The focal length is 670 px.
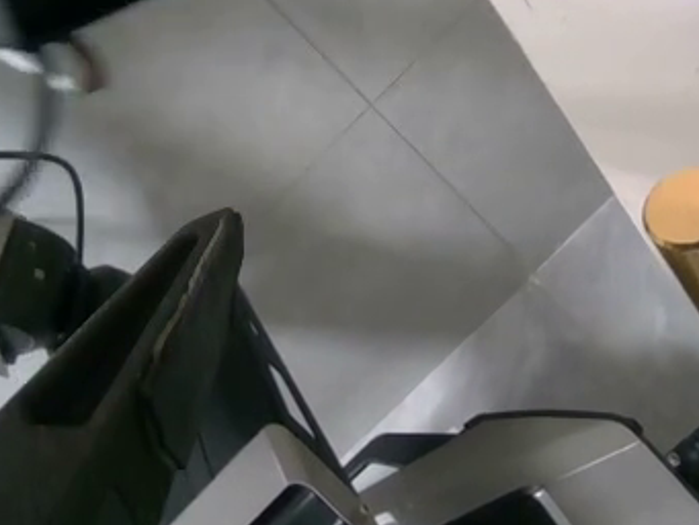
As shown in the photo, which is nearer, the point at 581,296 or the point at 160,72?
the point at 160,72

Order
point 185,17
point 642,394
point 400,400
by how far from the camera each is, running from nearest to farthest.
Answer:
point 185,17, point 642,394, point 400,400

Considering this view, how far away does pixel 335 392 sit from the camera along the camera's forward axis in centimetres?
94.1

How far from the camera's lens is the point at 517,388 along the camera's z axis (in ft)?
3.030

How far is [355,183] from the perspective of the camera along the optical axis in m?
0.718

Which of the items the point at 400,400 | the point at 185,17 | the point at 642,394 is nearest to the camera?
the point at 185,17

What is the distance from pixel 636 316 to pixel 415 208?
0.320m

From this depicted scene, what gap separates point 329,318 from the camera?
33.18 inches

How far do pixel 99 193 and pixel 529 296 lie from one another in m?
0.577

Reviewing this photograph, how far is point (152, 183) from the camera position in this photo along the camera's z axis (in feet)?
2.160

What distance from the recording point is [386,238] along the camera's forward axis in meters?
0.782

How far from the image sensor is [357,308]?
2.780ft

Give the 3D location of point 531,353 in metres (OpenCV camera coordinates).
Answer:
(0.257, 0.128, 0.919)

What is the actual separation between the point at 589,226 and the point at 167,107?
0.558 meters

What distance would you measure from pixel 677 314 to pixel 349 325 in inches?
16.08

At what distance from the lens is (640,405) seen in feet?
2.563

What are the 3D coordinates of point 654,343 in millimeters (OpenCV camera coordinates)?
(376, 101, 784)

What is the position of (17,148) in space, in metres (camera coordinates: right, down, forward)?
(-0.292, -0.102, 0.648)

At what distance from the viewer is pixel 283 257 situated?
2.491 ft

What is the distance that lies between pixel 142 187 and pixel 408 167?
264 millimetres

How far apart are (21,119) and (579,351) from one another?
676 millimetres

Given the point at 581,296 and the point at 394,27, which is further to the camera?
the point at 581,296
